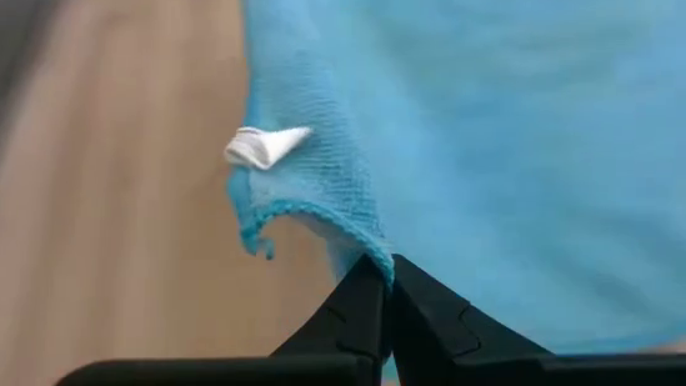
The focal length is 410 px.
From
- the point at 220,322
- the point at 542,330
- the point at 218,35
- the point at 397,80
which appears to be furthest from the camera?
the point at 218,35

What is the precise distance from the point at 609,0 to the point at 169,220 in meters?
0.299

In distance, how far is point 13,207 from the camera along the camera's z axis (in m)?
0.293

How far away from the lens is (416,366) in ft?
0.249

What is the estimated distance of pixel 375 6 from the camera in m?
0.283

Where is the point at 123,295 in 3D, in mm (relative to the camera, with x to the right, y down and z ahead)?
(-124, 58, 231)

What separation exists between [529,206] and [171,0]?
36.4 cm

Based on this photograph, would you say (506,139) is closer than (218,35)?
Yes

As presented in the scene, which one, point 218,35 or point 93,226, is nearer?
point 93,226

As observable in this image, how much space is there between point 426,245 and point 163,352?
0.144 m

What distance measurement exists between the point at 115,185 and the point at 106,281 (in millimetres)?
71

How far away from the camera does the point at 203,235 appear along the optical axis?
0.783 feet

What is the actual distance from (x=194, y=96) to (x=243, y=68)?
42 mm

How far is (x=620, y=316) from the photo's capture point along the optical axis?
0.526ft

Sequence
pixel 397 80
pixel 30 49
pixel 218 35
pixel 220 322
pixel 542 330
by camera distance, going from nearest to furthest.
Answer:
pixel 542 330 → pixel 220 322 → pixel 397 80 → pixel 218 35 → pixel 30 49

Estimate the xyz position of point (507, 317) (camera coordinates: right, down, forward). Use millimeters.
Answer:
(70, 53, 169)

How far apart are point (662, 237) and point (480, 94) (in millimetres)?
114

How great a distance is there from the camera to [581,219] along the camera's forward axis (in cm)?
18.2

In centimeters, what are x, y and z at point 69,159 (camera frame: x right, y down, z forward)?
(-20.2, -2.5, 30.4)

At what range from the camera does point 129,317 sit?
0.731 ft

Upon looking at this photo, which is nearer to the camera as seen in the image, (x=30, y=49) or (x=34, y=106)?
(x=34, y=106)

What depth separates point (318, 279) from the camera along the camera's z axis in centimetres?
20.6

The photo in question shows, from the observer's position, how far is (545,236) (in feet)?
0.600
